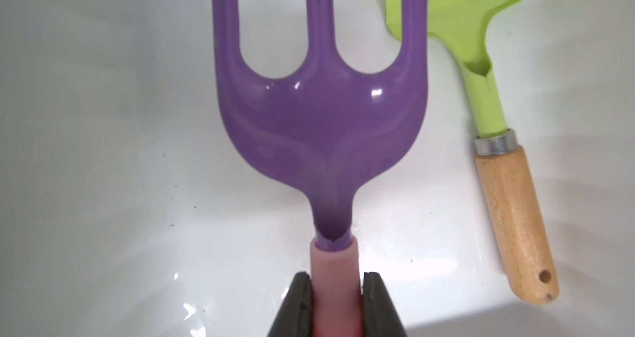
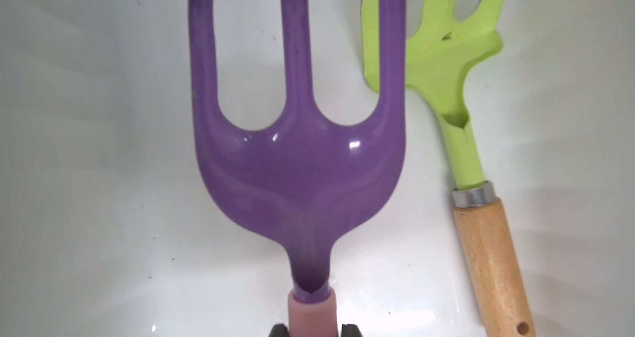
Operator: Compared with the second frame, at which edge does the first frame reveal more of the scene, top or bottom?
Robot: bottom
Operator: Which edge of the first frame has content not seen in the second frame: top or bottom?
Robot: bottom
